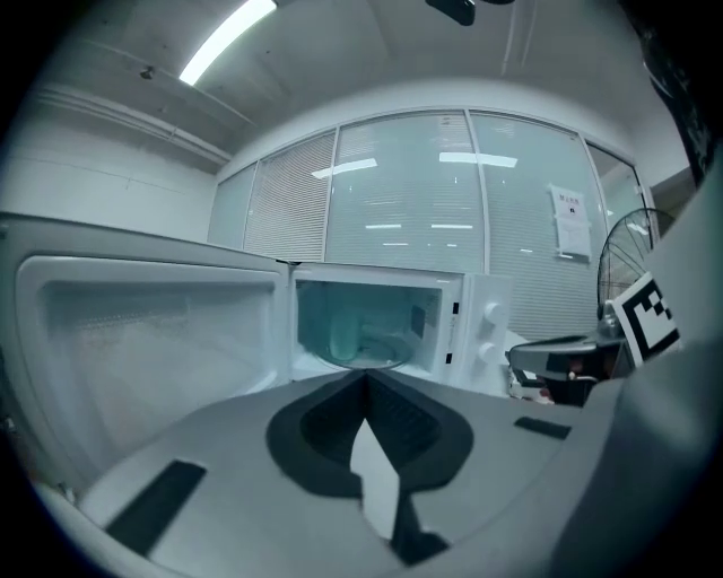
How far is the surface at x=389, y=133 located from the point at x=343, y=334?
150.3 centimetres.
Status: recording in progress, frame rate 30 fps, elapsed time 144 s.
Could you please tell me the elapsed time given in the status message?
144 s
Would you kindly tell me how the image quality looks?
Slightly soft, with strong fisheye distortion and dark corners.
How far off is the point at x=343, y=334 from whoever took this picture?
34.0 centimetres.
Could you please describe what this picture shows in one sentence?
A wide fisheye view from a gripper shows a white microwave with its door open, in a room with glass partition panels, blinds and a ceiling light.
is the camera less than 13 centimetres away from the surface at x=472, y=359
No.
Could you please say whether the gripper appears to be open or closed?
It appears to be closed.
